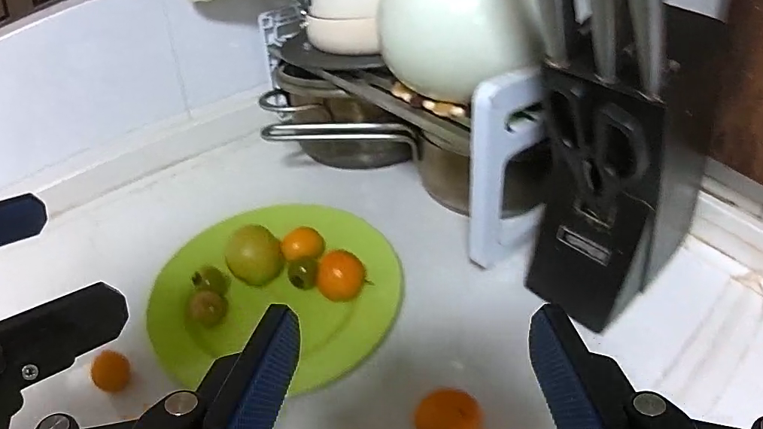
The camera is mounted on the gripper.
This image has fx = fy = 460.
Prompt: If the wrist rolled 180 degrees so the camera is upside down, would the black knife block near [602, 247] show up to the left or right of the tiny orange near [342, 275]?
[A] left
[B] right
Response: A

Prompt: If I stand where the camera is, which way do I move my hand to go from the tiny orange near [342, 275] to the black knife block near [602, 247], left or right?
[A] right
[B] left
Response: A

